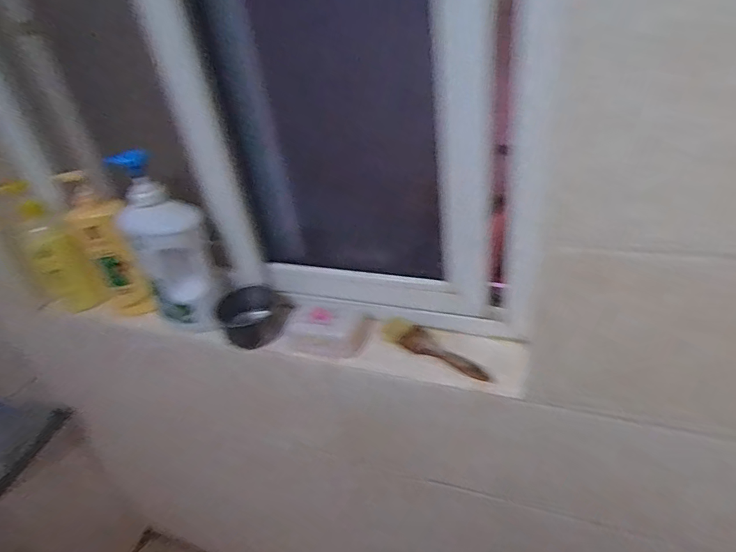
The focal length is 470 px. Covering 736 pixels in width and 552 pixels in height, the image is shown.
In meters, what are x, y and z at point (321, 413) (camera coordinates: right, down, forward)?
(-0.079, 0.235, 0.801)

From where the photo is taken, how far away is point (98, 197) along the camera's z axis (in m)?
0.808

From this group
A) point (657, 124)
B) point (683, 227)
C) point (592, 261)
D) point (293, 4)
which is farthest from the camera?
point (293, 4)

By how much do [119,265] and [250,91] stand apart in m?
0.403

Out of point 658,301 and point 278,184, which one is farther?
point 278,184

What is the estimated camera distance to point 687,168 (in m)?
0.386

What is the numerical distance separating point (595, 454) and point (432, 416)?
22.6 cm

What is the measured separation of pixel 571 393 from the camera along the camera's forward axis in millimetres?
581

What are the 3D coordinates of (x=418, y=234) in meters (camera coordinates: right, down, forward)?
(0.099, -0.082, 0.925)

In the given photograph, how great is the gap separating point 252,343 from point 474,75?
1.668 feet

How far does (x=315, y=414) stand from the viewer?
0.804m

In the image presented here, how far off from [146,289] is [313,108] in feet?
1.484

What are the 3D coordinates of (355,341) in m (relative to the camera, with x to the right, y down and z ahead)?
(-0.019, 0.100, 0.716)

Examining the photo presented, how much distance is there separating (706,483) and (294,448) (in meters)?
0.602

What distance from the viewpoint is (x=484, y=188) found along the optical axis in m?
0.593

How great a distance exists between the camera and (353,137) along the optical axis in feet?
2.668

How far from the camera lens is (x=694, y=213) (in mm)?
405

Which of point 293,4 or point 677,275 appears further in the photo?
point 293,4

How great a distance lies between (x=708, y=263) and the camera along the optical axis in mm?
431

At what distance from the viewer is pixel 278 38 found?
0.701 metres

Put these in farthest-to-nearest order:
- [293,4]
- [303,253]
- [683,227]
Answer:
[303,253], [293,4], [683,227]

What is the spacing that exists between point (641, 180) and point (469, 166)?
21.9 centimetres
